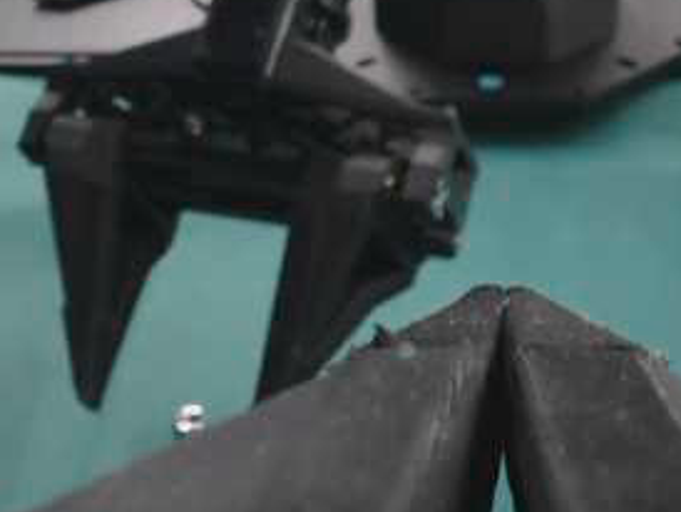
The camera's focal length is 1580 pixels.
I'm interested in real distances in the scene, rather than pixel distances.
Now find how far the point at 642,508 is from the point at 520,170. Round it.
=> Estimated: 56 cm.
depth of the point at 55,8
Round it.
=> The depth is 74 cm.
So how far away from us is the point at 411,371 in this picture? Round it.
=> Roughly 9 cm from the viewpoint.
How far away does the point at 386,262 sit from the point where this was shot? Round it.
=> Looks like 41 cm.
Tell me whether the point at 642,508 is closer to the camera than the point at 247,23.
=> yes
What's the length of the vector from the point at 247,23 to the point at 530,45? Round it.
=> It's about 27 cm.
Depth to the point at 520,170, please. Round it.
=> Approximately 62 cm.
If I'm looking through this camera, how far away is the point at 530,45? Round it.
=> The camera is 65 cm from the point at 530,45.
